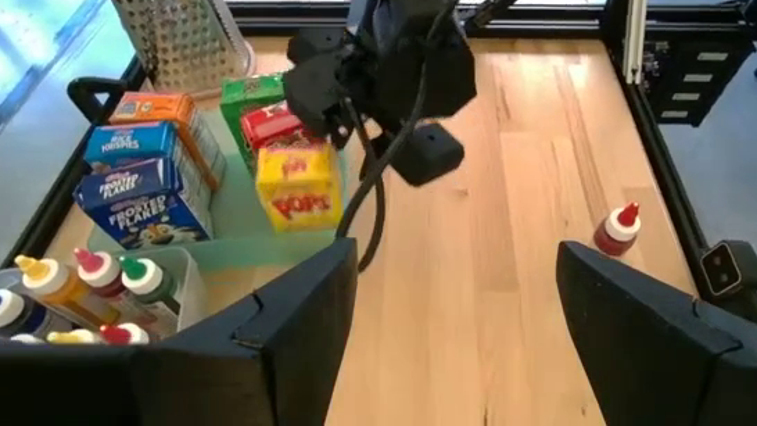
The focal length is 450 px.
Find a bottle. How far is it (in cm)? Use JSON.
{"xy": [51, 280], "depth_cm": 37.4}
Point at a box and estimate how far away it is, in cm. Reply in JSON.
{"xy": [143, 107], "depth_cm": 45.6}
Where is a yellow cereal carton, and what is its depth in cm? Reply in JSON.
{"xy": [297, 171], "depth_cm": 40.8}
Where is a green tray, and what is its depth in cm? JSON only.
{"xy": [246, 246], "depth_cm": 44.9}
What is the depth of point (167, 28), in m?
0.569
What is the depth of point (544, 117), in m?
0.623
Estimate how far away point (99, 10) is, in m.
2.266
